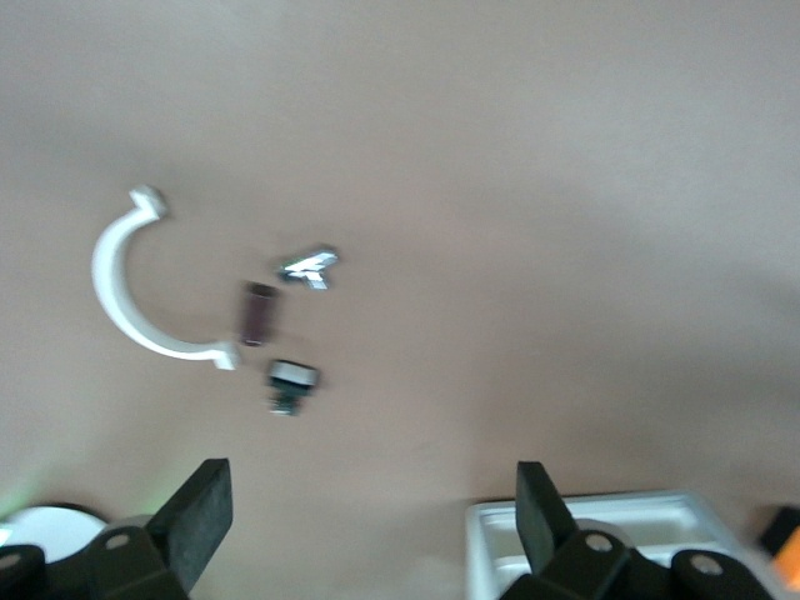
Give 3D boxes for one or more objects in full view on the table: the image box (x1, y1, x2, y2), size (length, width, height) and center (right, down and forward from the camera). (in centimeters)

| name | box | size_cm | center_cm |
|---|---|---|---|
| white curved plastic handle | [92, 186, 239, 370] | [19.7, 10.1, 2.1] | [-25.1, -0.8, 49.8] |
| shiny metal connector | [278, 246, 339, 291] | [5.3, 4.3, 1.6] | [-9.3, -3.6, 49.1] |
| black electrical connector | [266, 360, 319, 416] | [6.4, 5.2, 3.3] | [-11.8, 9.8, 53.6] |

